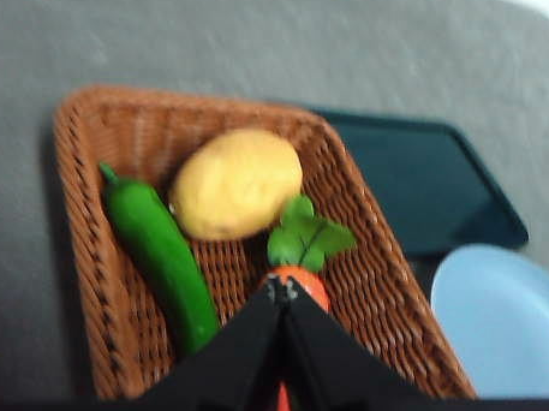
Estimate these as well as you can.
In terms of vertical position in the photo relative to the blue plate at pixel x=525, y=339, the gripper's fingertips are further up.
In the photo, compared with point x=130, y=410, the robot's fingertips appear higher.
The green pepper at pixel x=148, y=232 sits 30cm from the camera.
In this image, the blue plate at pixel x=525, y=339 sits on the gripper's right.
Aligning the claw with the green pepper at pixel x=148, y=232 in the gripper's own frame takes 7cm to the left and 6cm down.
